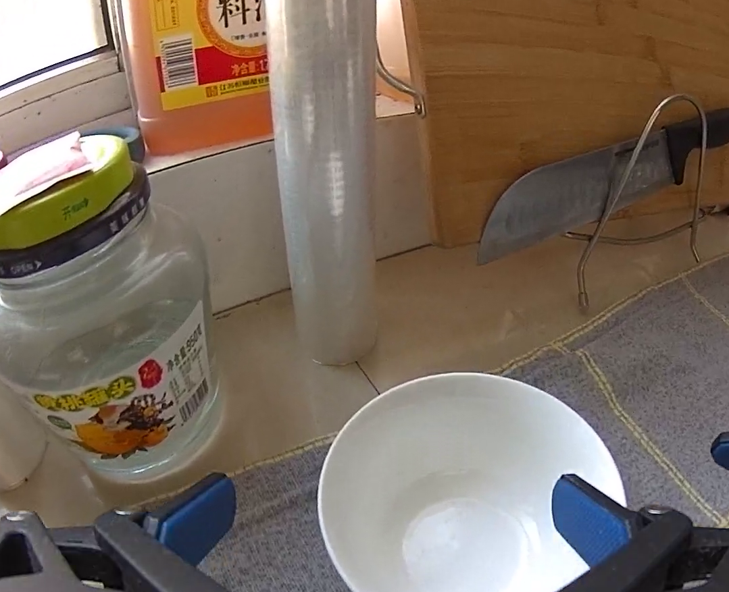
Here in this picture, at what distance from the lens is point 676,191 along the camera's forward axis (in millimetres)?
327

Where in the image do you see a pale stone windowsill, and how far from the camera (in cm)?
(238, 171), 28.3 cm

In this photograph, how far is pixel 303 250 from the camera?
9.64 inches

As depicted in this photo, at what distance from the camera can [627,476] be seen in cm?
21.5

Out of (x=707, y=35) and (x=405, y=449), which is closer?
(x=405, y=449)

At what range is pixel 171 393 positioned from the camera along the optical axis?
0.206 m

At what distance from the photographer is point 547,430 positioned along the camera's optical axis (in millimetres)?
191

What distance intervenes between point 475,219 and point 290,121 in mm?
122

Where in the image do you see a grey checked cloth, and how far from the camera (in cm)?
(704,366), 27.3 cm

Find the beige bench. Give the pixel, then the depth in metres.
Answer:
[440, 305], 0.326 metres

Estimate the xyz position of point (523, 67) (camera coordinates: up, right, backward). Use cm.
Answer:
(13.6, 8.9, -26.4)

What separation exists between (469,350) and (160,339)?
176 millimetres

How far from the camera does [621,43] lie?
0.282 metres

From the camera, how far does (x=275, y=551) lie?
0.640 feet

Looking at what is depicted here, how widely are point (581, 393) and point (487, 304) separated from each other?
9.2 cm

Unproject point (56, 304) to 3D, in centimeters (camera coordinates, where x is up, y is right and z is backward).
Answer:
(0.0, -11.6, -16.6)

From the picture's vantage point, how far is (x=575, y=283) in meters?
0.342

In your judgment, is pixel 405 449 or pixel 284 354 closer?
pixel 405 449

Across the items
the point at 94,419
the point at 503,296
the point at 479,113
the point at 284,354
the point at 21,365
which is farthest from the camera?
the point at 503,296

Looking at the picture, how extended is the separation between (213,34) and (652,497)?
32.8cm
